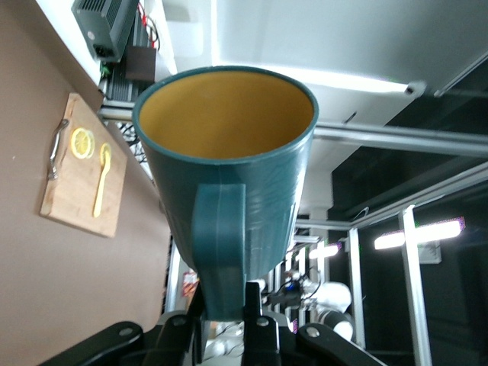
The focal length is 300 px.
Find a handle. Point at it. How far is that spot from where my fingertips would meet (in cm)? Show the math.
Where the fingertips would meet: at (227, 298), depth ≈ 16.4 cm
Handle: at (219, 213), depth ≈ 10.1 cm
Forward = object depth - fingertip depth = 10.1 - 16.4 = -6.3 cm
Right of the fingertips ≈ 0.1 cm
Down from the fingertips ≈ -5.3 cm
Distance = √(forward² + right² + down²) = √((-6.3)² + 0.1² + (-5.3)²) = 8.2 cm
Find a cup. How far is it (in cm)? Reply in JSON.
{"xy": [224, 131], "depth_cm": 17.1}
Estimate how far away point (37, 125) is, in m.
0.47
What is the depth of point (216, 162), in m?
0.10
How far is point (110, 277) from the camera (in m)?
0.85
